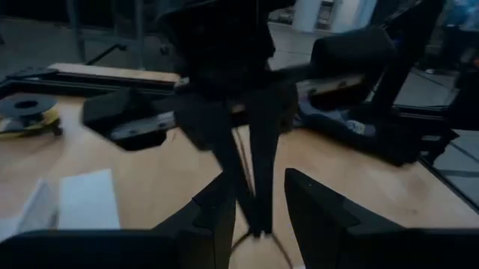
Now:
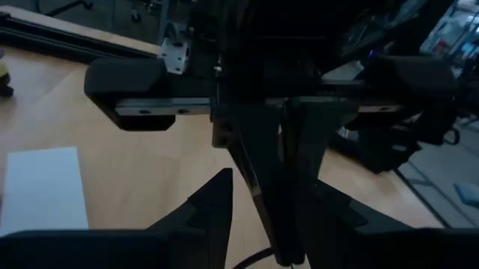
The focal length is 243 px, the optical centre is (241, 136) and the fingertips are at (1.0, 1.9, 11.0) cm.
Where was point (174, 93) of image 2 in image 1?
[155, 111]
